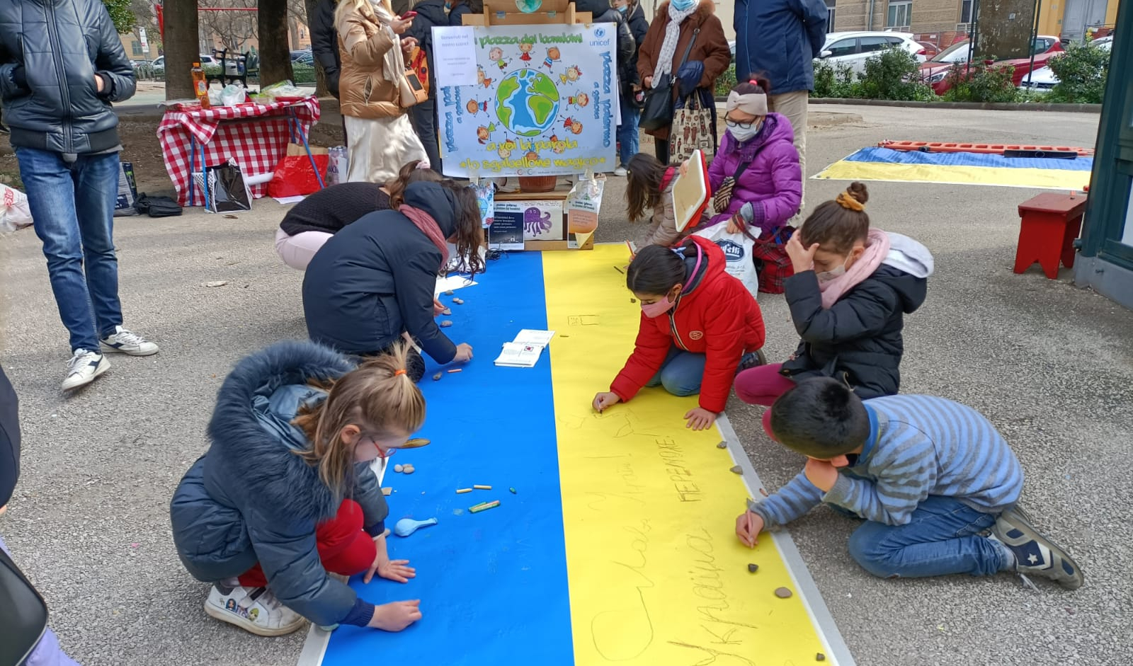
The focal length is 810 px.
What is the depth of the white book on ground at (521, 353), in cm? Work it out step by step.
Edges: (494, 363), (542, 347)
Real span ≈ 24.1 cm
Span in the image = √((542 − 494)² + (363 − 347)²) = 51 px
Depth = focal length × real span ÷ span in the image = 810 × 24.1 ÷ 51 = 382.8 cm
